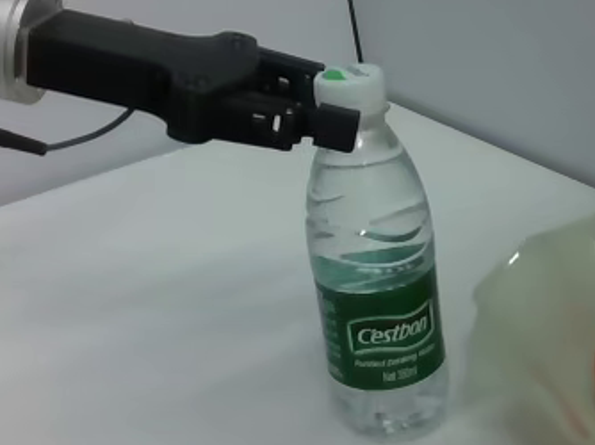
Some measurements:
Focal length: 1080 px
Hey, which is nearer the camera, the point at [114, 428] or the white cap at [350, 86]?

The white cap at [350, 86].

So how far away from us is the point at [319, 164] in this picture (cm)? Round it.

~48 cm.

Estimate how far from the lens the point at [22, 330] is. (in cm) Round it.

~70 cm.

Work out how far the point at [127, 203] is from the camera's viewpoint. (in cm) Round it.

~86 cm.

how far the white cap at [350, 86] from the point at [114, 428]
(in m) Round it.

~0.24 m.

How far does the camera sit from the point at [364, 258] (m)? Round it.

~0.48 m.

